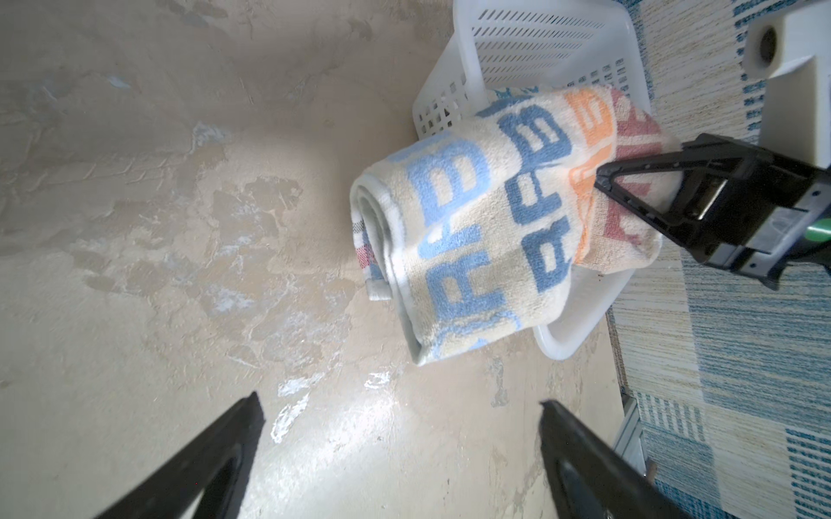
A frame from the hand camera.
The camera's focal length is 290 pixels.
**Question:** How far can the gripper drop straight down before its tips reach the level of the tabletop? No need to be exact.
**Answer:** The tool tip's height over the tabletop is 14 cm.

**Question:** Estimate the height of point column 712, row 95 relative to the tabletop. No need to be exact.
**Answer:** Relative to the tabletop, the height of point column 712, row 95 is 15 cm.

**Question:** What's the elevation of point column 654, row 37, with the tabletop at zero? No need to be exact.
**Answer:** Relative to the tabletop, the height of point column 654, row 37 is 11 cm.

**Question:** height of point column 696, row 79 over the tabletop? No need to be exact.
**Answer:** Point column 696, row 79 is 14 cm above the tabletop.

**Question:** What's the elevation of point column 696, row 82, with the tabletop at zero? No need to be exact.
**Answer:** Measured up from the tabletop, point column 696, row 82 is at 14 cm.

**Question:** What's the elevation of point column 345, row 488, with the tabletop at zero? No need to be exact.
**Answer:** Measured up from the tabletop, point column 345, row 488 is at 0 cm.

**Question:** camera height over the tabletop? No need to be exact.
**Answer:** The lens's height over the tabletop is 22 cm.

